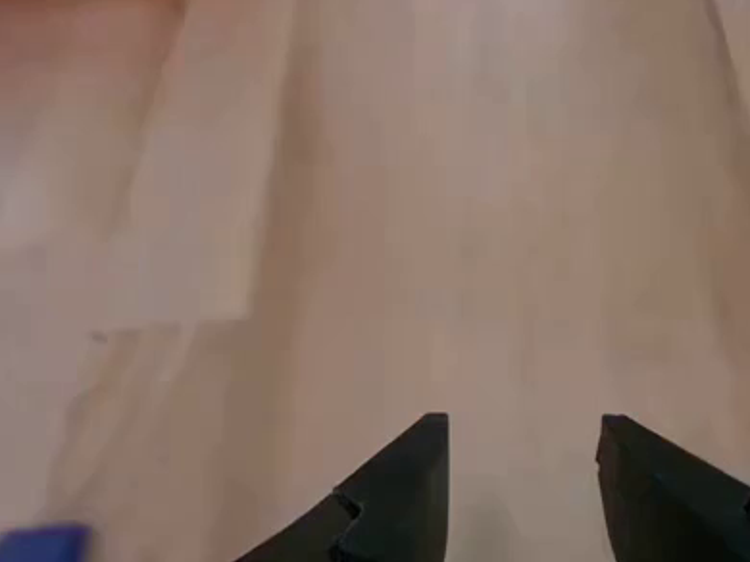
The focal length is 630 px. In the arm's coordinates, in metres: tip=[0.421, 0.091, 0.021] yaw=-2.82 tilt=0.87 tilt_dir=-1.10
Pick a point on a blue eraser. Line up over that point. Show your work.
Blue eraser: pixel (47, 547)
Going straight down, the gripper lands at: (544, 482)
Error right in the picture ≈ -0.113 m
Error up in the picture ≈ -0.012 m
Picture right, in the arm's axes = (cos(yaw), sin(yaw)) = (cos(-2.82), sin(-2.82)) = (-0.949, -0.316)
Picture up, in the arm's axes = (-sin(yaw), cos(yaw)) = (0.316, -0.949)
Move = error right × picture right + error up × picture up = -0.113 × (-0.949, -0.316) + (-0.012) × (0.316, -0.949) = (0.103, 0.047) m
New position = tip + move = (0.421, 0.091) + (0.103, 0.047) = (0.524, 0.138) m
Length of the move = √(0.103² + 0.047²) = 0.113 m
Lined up before moving (within 0.02 m)? 0.113 ≥ 0.02, so no
